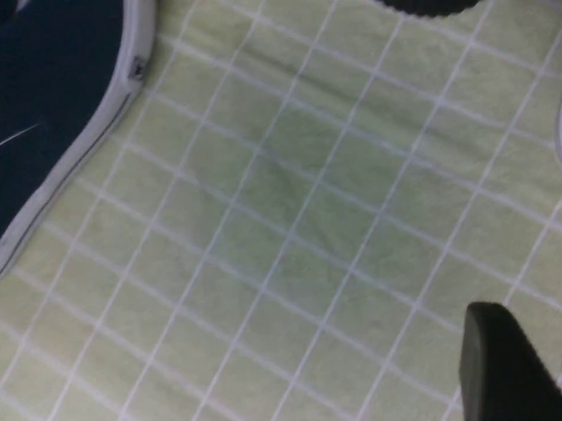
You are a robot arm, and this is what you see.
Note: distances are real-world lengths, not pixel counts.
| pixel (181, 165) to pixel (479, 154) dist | 21 centimetres. |
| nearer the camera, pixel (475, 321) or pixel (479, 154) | Pixel (475, 321). |
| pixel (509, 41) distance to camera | 33 centimetres. |
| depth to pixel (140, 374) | 38 centimetres. |
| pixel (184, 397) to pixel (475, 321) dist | 31 centimetres. |
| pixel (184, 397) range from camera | 37 centimetres. |
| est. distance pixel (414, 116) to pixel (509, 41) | 7 centimetres. |
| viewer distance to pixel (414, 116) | 34 centimetres. |
